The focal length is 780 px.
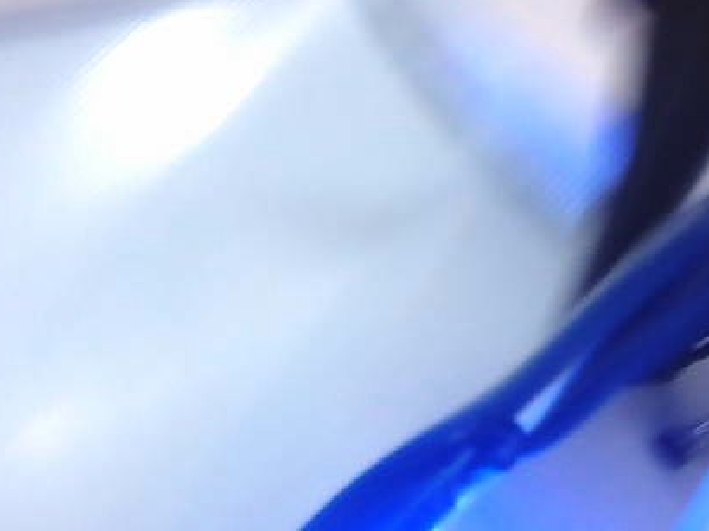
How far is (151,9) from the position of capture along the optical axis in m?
0.307

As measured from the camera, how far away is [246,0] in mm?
327

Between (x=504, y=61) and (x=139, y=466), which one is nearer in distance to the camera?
(x=139, y=466)

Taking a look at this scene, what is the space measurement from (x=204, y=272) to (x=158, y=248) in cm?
1.7

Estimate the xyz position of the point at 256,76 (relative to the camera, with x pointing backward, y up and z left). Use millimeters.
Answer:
(-314, 74, 38)

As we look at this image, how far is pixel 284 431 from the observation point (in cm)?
26.0

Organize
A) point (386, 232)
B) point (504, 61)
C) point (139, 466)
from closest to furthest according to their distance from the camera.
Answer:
point (139, 466) → point (386, 232) → point (504, 61)

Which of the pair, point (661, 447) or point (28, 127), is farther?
point (661, 447)

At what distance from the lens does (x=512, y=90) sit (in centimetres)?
36.6

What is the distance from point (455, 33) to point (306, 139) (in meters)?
0.104

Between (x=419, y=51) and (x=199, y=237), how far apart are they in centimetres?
14.3

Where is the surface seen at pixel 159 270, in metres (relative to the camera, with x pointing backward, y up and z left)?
(-0.267, -0.002, 0.065)

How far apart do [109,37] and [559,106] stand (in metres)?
0.204

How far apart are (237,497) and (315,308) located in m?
0.071

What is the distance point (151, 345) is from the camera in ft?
0.839

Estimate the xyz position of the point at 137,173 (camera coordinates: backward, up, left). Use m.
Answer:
(-0.278, 0.032, 0.076)

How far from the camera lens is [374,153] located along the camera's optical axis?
321 millimetres

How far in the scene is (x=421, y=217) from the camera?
317mm

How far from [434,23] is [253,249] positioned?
0.153 m

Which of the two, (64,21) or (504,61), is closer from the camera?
(64,21)

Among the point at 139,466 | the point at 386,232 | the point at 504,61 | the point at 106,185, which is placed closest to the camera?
the point at 139,466

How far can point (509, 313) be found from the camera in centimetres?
31.5

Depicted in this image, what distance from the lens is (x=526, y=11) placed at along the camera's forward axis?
0.393 meters
